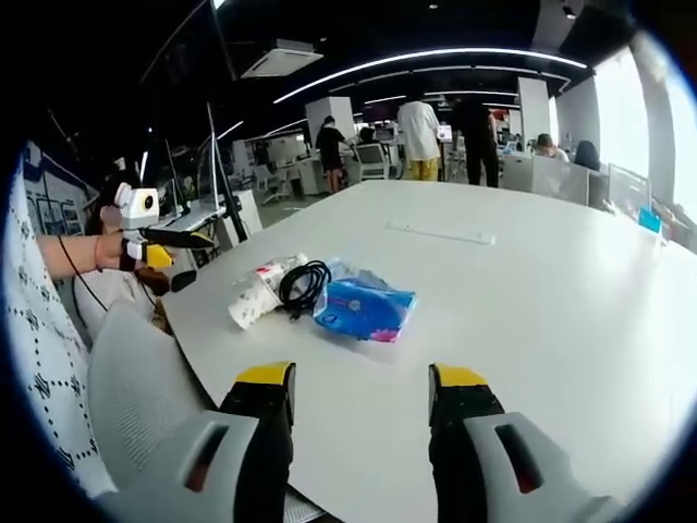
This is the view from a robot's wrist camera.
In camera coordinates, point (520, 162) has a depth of 2.13 m.
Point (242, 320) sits 0.34 m from the camera.
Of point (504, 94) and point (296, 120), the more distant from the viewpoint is point (296, 120).
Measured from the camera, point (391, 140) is 3.39 m away.
